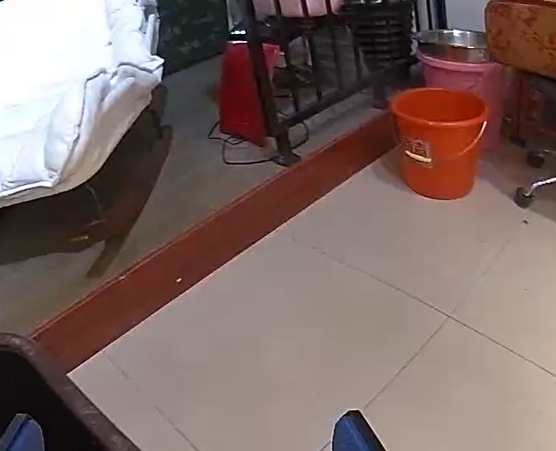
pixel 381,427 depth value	83.8 cm
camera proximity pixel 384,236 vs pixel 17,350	Pixel 17,350
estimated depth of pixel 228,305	116.6 cm
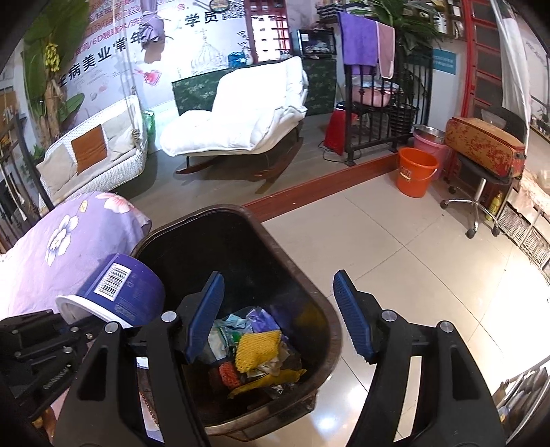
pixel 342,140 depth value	134.2 cm
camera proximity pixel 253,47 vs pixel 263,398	Pixel 263,398
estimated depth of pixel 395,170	148.0 cm
